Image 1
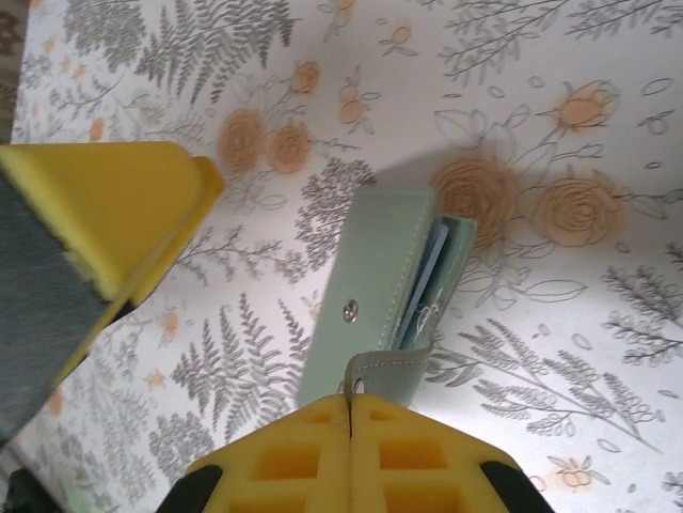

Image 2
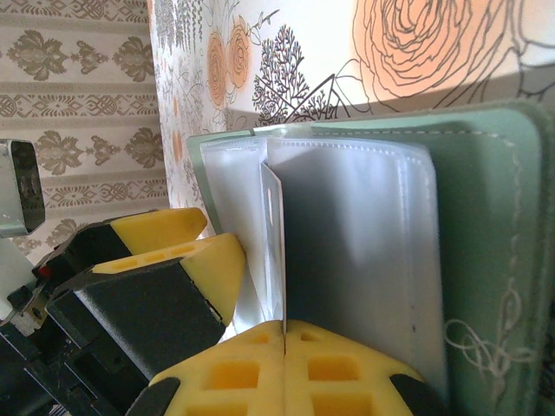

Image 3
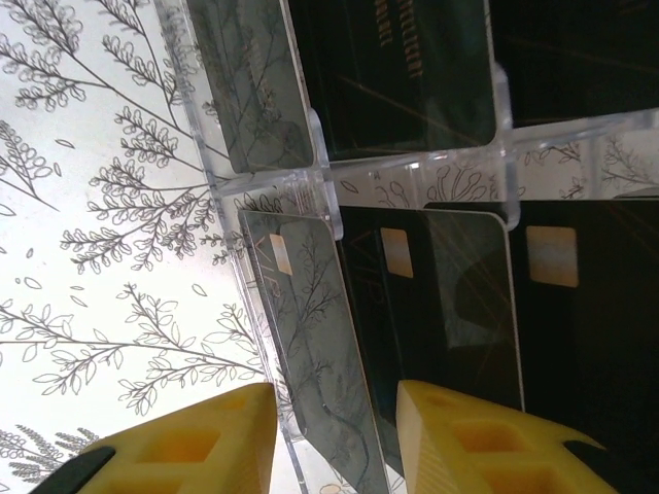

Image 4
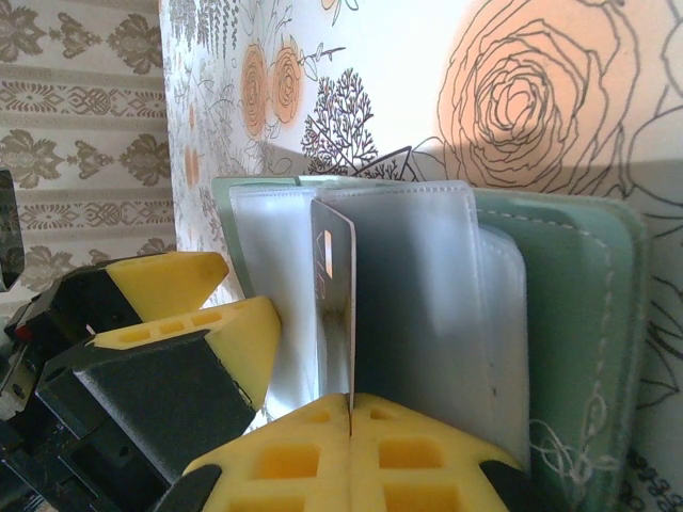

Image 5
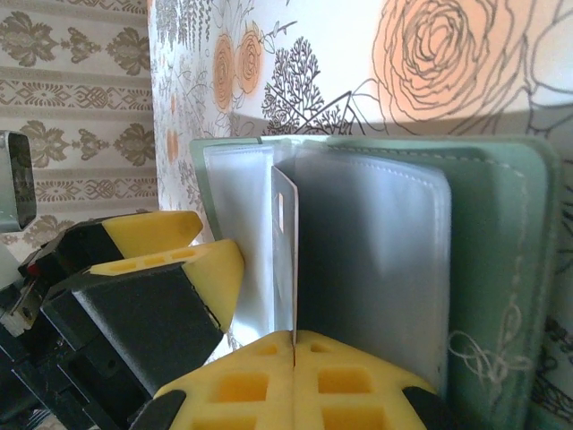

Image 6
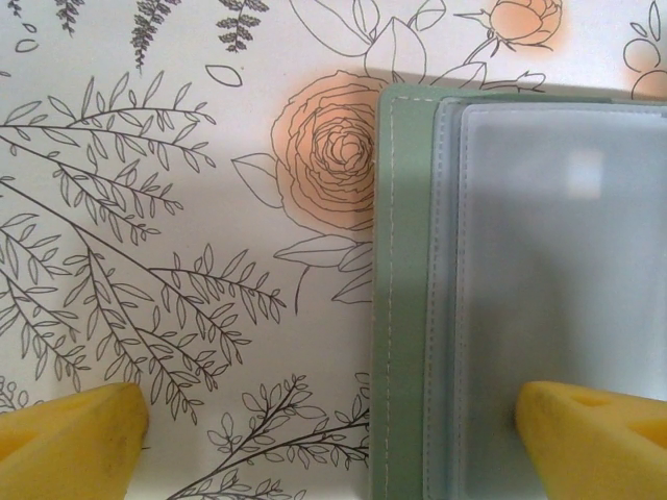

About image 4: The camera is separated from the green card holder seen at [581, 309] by 57 mm.
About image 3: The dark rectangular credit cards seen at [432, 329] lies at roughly 88 mm from the camera.
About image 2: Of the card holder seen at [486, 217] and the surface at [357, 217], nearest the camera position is the card holder seen at [486, 217].
